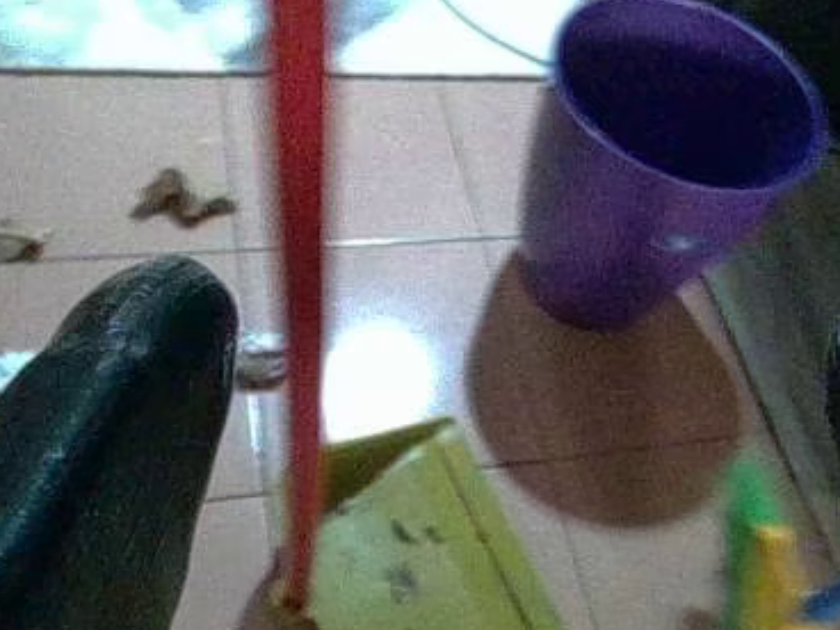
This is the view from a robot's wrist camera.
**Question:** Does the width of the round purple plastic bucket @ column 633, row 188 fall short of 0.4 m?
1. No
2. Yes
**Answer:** 2.

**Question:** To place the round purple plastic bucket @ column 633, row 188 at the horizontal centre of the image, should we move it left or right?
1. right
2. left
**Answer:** 2.

